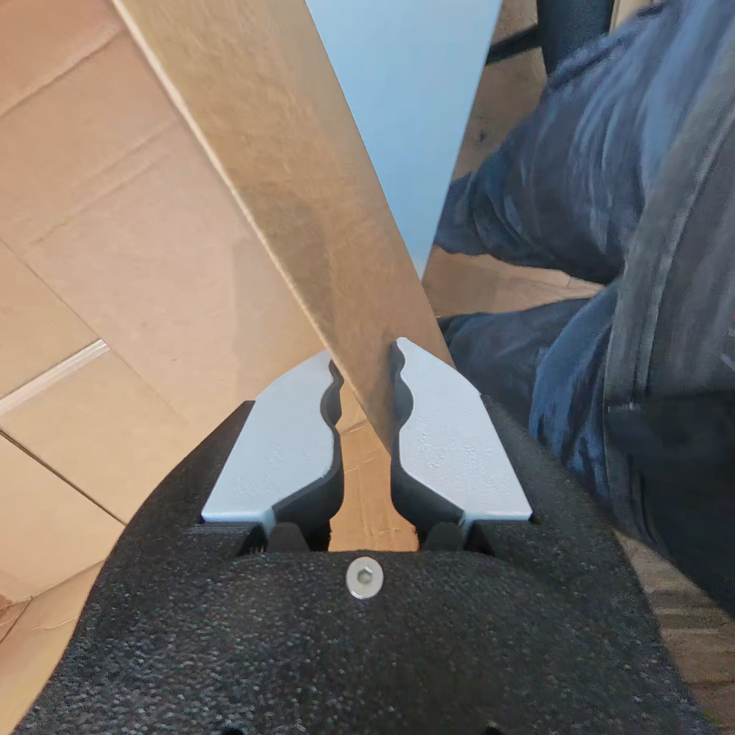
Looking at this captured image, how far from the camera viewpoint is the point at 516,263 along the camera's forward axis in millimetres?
613

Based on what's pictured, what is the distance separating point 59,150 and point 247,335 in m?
0.133

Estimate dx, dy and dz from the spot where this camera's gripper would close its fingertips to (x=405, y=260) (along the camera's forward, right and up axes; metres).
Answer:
(0.028, 0.022, 0.050)

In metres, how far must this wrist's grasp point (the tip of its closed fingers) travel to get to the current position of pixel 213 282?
0.124

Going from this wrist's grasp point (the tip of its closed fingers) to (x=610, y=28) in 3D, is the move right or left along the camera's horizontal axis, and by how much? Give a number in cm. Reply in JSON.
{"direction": "right", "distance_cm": 35.7}

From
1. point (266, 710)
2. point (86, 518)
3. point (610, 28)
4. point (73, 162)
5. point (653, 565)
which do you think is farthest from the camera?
point (653, 565)

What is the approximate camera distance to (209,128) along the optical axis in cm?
7.1

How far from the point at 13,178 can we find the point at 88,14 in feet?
0.294

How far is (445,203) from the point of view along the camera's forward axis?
0.761m

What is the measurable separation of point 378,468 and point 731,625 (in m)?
4.066

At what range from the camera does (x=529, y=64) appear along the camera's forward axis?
84.8 cm

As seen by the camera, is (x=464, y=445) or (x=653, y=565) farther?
(x=653, y=565)

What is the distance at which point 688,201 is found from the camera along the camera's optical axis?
16.7 centimetres

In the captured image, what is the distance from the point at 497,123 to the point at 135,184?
1.062 meters

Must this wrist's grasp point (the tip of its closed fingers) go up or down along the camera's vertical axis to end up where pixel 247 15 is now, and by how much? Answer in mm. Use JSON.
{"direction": "up", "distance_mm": 92}

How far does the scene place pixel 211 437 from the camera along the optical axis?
0.081 m

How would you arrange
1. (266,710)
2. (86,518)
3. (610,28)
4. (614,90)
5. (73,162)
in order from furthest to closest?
(610,28) > (614,90) > (86,518) > (73,162) > (266,710)

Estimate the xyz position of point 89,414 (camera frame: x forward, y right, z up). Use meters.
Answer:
(0.226, -0.203, -0.034)

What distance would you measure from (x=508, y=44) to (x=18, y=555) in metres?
1.160

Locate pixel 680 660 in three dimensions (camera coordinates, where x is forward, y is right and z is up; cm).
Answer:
(253.4, 257.2, -240.5)

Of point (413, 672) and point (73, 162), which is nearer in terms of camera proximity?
point (413, 672)

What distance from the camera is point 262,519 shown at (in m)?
0.062

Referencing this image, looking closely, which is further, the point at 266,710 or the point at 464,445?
the point at 464,445

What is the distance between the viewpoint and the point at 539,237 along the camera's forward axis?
1.561ft

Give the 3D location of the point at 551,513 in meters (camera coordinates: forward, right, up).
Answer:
(0.063, 0.038, -0.030)

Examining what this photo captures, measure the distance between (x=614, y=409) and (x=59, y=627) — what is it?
1.493 feet

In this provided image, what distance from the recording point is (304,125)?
0.105 meters
